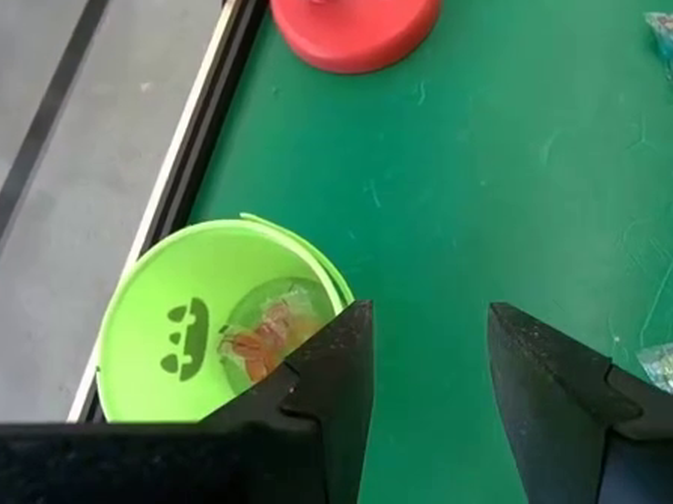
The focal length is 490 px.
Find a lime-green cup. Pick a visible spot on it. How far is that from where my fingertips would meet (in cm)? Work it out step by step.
Where the fingertips would meet: pixel (433, 322), depth ≈ 11.0 cm
Lime-green cup: pixel (161, 378), depth ≈ 31.5 cm
Forward = object depth − fingertip depth = 31.5 − 11.0 = 20.5 cm
Right of the fingertips ≈ -15.7 cm
Down from the fingertips ≈ 7.2 cm
Total distance = √(forward² + right² + down²) = √(20.5² + (-15.7)² + 7.2²) = 26.8 cm
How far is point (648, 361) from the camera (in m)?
0.338
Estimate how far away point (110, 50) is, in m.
1.474
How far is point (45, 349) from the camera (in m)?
1.306
